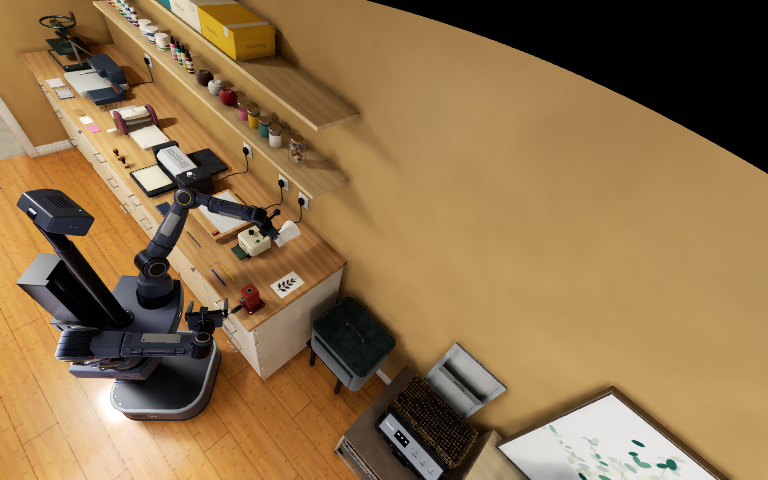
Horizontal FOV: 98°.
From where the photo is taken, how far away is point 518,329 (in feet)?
4.285

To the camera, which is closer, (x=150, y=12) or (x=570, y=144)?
(x=570, y=144)

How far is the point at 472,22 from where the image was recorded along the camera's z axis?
0.70 inches

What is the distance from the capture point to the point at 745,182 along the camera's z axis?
68.7 centimetres

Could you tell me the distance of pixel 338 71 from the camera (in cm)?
130.3

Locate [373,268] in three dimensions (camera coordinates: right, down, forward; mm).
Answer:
(-57, 155, 1811)

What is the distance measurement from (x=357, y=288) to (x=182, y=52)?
1635 millimetres

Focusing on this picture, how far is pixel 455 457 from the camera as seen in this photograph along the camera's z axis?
1.601 m

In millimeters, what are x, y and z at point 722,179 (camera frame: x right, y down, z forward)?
(720, -129, 709)

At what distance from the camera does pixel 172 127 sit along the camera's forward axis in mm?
2387

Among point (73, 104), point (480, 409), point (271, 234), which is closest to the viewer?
point (271, 234)

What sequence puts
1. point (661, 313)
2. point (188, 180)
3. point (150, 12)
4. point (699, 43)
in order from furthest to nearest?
point (150, 12) → point (188, 180) → point (661, 313) → point (699, 43)

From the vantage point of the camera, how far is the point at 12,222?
2.581 meters

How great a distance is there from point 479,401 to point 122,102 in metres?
3.087

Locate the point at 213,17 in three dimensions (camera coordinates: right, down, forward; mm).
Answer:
(-687, -897, 1343)

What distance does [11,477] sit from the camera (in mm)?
1705

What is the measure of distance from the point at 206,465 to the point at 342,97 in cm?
212.0

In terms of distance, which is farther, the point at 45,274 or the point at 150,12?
the point at 150,12

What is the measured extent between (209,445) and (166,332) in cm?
92.5

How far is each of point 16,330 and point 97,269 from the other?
549 mm

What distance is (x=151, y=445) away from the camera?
1905mm

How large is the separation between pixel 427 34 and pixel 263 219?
1020 mm

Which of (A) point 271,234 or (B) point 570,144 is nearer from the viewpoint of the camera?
(B) point 570,144
